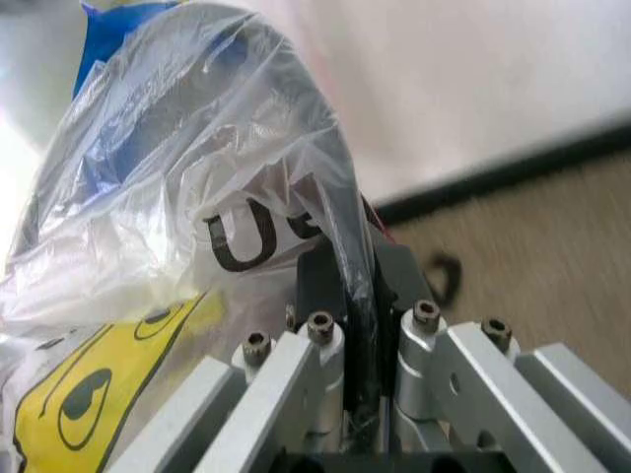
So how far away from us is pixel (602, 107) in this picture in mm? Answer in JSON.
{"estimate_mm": 366}
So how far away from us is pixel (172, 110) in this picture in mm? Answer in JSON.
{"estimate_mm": 129}
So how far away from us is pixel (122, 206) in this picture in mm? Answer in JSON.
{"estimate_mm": 136}
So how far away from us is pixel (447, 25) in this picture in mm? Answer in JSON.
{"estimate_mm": 327}
